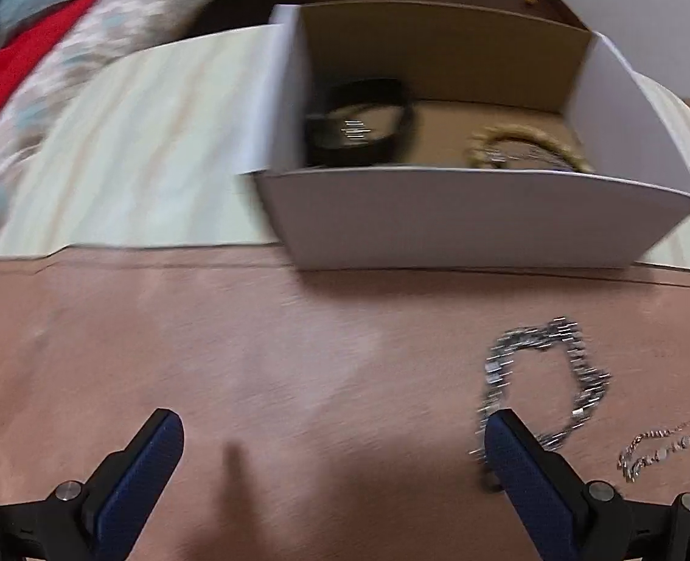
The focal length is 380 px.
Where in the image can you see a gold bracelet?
(527,148)

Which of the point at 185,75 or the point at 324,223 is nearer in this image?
the point at 324,223

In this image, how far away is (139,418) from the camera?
0.464ft

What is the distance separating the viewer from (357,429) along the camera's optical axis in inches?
5.42

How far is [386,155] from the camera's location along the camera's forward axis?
0.180 metres

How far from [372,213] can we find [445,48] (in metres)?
0.124

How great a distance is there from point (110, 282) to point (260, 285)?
8.6 centimetres

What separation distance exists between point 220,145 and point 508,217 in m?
0.162

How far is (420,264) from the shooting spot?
0.158 meters

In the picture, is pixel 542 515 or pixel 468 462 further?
pixel 468 462

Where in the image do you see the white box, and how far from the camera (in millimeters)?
(476, 226), 128 millimeters

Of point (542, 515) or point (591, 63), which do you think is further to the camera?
point (591, 63)

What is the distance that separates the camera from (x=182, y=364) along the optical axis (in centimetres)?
15.1

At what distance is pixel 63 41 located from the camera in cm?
26.6

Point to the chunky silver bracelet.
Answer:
[547, 378]

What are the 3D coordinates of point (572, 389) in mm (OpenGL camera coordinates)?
(101, -46, -137)

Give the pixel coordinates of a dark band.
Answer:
(359, 125)

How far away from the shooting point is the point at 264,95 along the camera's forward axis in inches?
4.63

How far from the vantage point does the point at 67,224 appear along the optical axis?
7.39 inches

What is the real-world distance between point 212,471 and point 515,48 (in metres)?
0.258

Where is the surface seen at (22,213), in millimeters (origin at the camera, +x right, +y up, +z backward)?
(-239, 55, -198)
